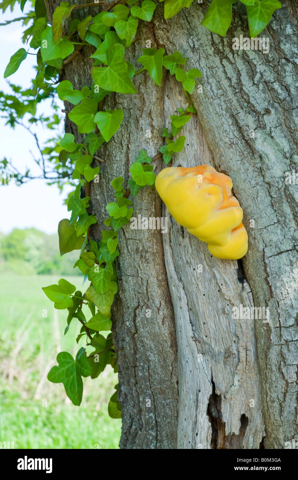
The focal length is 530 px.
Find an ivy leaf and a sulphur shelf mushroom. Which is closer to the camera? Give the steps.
Ivy leaf: at (71, 374), depth ≈ 73.1 cm
Sulphur shelf mushroom: at (205, 208), depth ≈ 60.5 cm
Compare the depths: 60.5 < 73.1
Closer: sulphur shelf mushroom
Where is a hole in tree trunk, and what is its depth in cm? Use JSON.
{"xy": [221, 425], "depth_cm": 66.4}
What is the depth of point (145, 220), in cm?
70.1
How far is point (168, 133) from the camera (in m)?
0.675
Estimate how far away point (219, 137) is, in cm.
65.4
